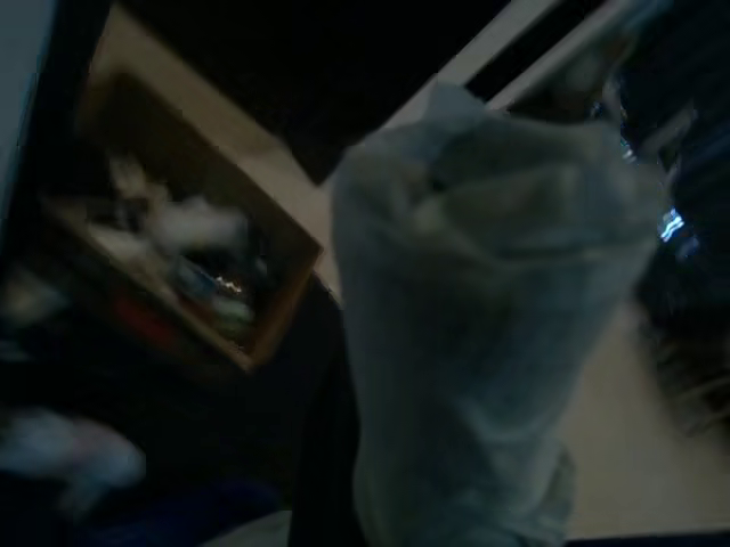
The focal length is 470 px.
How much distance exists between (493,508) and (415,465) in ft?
0.04

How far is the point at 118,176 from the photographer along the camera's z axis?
0.67 metres

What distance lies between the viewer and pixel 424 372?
2.59 inches

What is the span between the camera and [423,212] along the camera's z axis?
0.236 ft

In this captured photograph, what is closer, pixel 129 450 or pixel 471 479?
pixel 471 479

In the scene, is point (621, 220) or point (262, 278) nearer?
point (621, 220)

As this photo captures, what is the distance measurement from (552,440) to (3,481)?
1.928 feet

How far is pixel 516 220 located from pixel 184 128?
69.9 centimetres

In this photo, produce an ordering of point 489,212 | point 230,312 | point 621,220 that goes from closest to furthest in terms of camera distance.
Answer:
1. point 621,220
2. point 489,212
3. point 230,312

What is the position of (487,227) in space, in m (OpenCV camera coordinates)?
(0.021, -0.008, 0.082)

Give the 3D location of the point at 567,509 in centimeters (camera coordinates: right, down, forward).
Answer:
(3.3, 4.0, 7.6)

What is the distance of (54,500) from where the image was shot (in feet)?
1.58

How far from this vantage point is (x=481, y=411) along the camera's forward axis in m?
0.06

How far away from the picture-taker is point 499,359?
6.7cm

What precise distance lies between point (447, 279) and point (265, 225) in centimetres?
69.6

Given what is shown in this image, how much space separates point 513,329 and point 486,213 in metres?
0.03

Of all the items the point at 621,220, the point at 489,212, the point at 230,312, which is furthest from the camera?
the point at 230,312

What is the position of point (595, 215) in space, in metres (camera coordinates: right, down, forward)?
(0.030, -0.007, 0.060)

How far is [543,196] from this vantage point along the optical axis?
72mm

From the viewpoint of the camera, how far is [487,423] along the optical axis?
0.07m

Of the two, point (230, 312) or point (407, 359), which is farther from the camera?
point (230, 312)

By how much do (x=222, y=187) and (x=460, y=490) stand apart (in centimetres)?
71.5

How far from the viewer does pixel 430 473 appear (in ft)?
0.23
